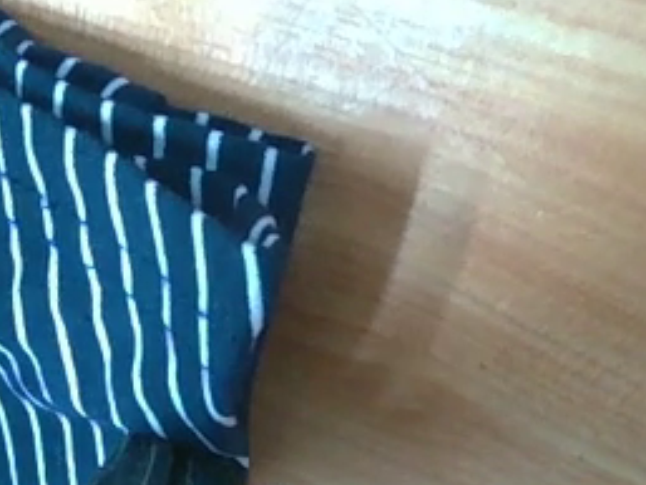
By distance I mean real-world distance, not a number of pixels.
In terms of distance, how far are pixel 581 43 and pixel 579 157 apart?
0.011 metres

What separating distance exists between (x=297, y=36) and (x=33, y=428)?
0.071 meters

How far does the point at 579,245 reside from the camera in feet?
0.376

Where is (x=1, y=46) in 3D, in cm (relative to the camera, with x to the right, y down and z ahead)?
(-4.0, -2.4, 13.4)

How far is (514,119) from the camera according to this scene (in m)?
0.113

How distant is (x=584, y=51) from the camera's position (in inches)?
4.23

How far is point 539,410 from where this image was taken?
12.4cm

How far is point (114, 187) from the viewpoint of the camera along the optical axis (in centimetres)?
12.8

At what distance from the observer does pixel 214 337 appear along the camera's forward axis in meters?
0.127

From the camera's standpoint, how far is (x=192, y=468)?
0.126 metres

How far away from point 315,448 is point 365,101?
4.8 centimetres

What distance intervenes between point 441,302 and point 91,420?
0.051 meters

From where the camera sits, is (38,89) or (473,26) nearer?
(473,26)

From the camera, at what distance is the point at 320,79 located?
0.121m

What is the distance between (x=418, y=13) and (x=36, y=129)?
0.049 meters

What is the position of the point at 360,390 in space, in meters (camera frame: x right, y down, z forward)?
(0.004, 0.019, 0.134)

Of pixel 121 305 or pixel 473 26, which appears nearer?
pixel 473 26

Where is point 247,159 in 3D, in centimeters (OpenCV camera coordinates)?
(-0.9, -0.9, 12.3)

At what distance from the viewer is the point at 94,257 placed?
0.435 feet

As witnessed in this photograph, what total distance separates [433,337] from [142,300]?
3.5 cm
